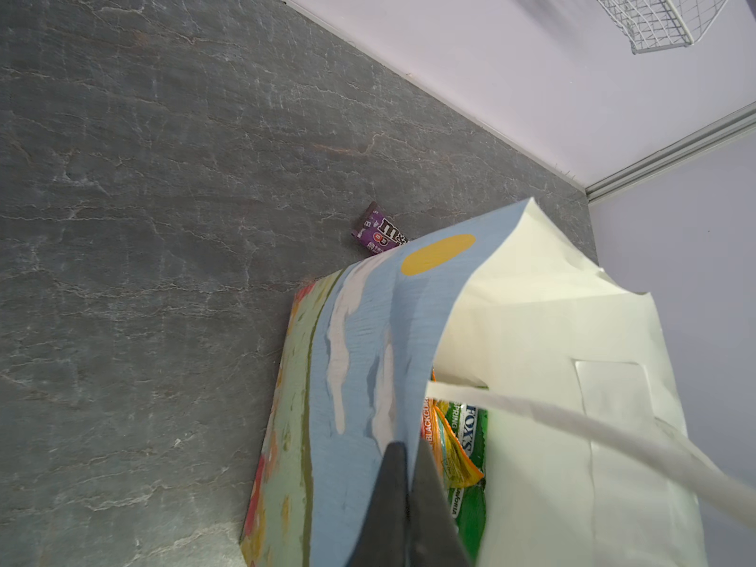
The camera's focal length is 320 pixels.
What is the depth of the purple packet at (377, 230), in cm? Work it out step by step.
True size ≈ 4.7 cm
Edges: (361, 244), (390, 220)
Apparent size = √((390 - 361)² + (244 - 220)²) = 38 px
Depth = focal length · true size / apparent size = 320 · 4.7 / 38 = 39.6 cm
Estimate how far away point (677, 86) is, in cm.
58.4
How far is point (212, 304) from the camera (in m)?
0.294
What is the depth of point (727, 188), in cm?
63.1
